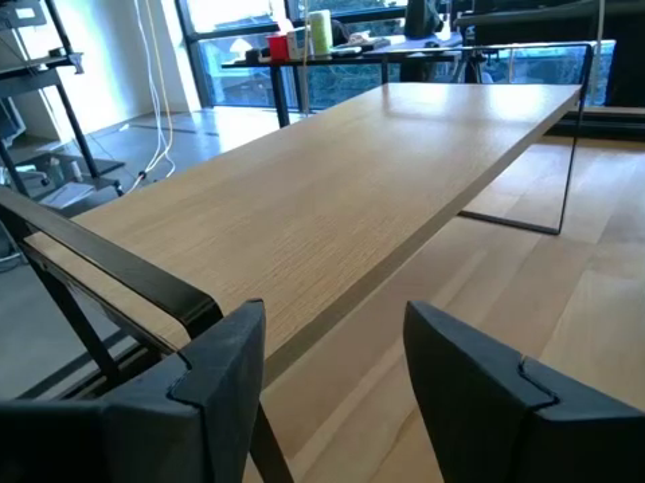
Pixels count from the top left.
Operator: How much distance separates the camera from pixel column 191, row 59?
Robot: Pixel column 191, row 59 sits about 401.9 centimeters away.
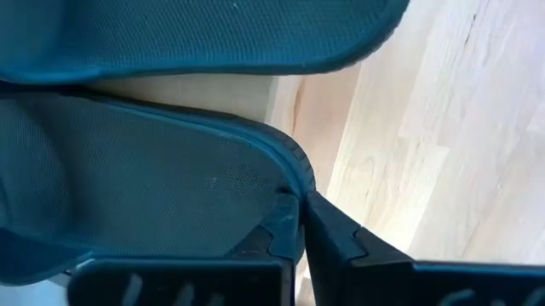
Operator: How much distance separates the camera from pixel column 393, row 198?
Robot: Pixel column 393, row 198 sits about 26.6 centimeters away.
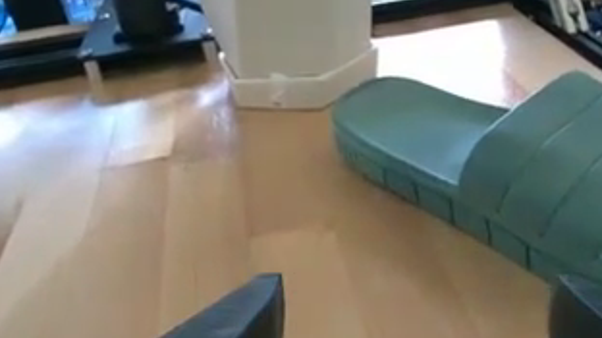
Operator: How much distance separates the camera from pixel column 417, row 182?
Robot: Pixel column 417, row 182 sits about 33.2 centimeters away.
